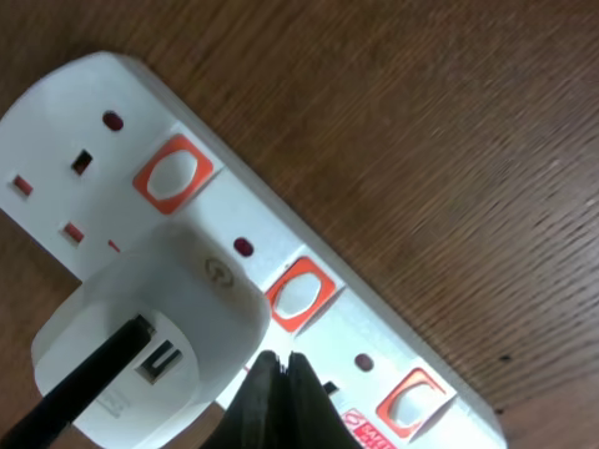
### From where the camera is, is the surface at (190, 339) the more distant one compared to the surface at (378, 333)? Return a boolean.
false

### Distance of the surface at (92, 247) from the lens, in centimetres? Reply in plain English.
The distance from the camera to the surface at (92, 247) is 13.2cm.

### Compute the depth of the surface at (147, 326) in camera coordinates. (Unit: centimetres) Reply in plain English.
The surface at (147, 326) has a depth from the camera of 9.8cm.

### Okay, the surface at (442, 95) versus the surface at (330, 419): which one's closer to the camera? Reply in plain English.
Comparing the surface at (442, 95) and the surface at (330, 419), the smaller distance from the camera belongs to the surface at (330, 419).

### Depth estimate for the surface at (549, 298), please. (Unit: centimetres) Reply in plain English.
The depth at the surface at (549, 298) is 14.9cm.

